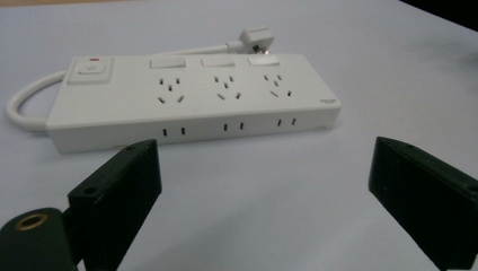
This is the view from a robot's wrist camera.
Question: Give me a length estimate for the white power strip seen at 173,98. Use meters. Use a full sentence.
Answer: Taking its longest dimension, the white power strip seen at 173,98 measures about 0.210 m.

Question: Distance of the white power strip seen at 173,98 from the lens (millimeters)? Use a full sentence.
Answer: Along the camera's viewing axis, the white power strip seen at 173,98 is 181 mm out.

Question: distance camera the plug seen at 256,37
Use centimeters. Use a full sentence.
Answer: Along the camera's viewing axis, the plug seen at 256,37 is 25.5 cm out.

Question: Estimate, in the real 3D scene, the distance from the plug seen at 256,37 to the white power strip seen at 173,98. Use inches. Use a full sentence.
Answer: The 3D distance between the plug seen at 256,37 and the white power strip seen at 173,98 comes to 4.9 in.

